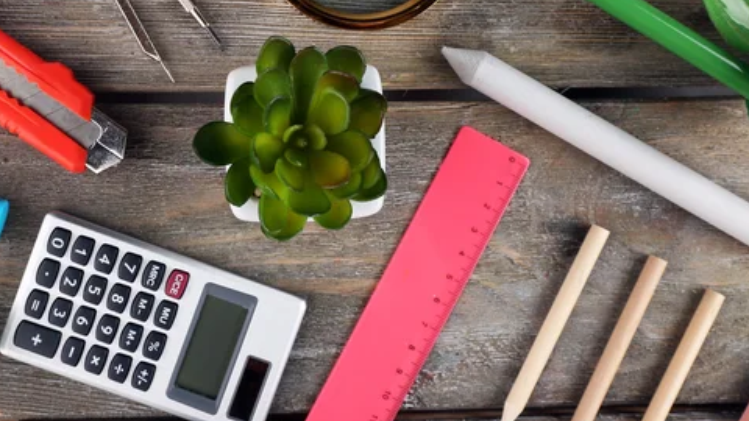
Of the two, the potted succulent plant and the white calculator, the one nearest the camera is the potted succulent plant.
The width of the white calculator is 2.3 in.
The length of the white calculator is about 4.1 in.
The white square planter measures 2.6 in across.
Measured point to point, the white calculator at (x=153, y=325) and the potted succulent plant at (x=300, y=139) are 4.7 in apart.
